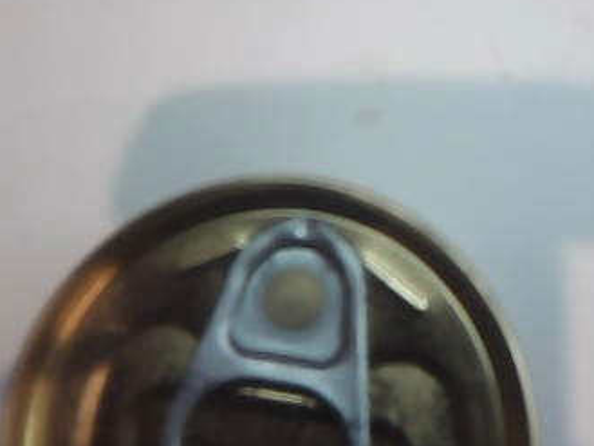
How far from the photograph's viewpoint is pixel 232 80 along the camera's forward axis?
13.5cm

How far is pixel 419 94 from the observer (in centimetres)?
12.8

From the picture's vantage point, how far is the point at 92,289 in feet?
0.304

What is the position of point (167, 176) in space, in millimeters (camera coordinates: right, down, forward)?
(-21, -8, 134)

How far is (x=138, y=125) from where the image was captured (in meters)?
0.137

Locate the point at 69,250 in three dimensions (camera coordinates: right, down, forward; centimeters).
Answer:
(-3.6, 0.4, 13.5)

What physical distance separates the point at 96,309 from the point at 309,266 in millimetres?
24

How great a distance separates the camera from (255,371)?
0.087 meters

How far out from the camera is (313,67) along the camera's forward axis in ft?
0.434

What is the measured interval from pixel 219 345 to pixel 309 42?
0.062 metres

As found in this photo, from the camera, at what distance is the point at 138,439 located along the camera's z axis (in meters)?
0.089

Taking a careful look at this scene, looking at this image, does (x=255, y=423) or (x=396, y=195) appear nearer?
(x=255, y=423)

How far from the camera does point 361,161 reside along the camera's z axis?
0.420 ft

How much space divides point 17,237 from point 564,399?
88 mm

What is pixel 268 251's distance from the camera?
0.089 meters

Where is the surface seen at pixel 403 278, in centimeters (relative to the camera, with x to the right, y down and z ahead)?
(1.1, 0.6, 8.7)

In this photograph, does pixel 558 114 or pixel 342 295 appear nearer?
pixel 342 295

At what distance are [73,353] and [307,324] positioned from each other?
0.025 metres

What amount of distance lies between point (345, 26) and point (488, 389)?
7.0 centimetres

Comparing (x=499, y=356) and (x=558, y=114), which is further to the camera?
(x=558, y=114)
